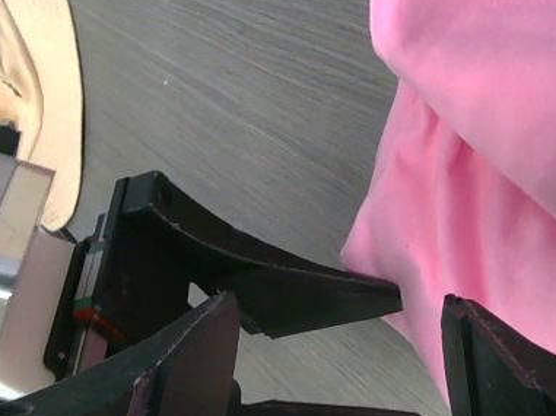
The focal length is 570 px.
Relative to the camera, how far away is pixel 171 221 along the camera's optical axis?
216mm

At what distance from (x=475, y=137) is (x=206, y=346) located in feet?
0.34

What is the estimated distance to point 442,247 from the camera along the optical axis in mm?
204

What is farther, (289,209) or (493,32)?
(289,209)

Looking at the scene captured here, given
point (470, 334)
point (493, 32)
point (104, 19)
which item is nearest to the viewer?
point (470, 334)

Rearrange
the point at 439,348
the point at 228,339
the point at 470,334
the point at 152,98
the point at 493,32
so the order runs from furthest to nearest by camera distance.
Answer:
the point at 152,98, the point at 439,348, the point at 493,32, the point at 228,339, the point at 470,334

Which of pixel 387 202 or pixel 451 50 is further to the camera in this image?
pixel 387 202

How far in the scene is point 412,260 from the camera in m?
0.22

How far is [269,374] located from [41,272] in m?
0.22

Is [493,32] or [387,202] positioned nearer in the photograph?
[493,32]

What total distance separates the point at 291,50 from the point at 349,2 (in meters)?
0.05

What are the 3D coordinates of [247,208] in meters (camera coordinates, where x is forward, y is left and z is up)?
(0.361, 0.018, 0.000)

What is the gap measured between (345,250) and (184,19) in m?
0.20

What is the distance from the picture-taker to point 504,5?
0.520 ft

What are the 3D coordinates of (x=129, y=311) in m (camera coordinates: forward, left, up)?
(0.203, 0.051, -0.036)

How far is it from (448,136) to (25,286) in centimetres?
14.4

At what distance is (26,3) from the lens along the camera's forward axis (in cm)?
53.0

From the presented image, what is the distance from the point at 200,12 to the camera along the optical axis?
363 millimetres

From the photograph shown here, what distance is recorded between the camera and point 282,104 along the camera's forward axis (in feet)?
1.04

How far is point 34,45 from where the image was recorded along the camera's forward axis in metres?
0.54

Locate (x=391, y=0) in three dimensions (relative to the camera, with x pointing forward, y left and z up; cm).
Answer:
(17.1, -3.4, 6.2)

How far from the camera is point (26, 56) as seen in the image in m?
0.55
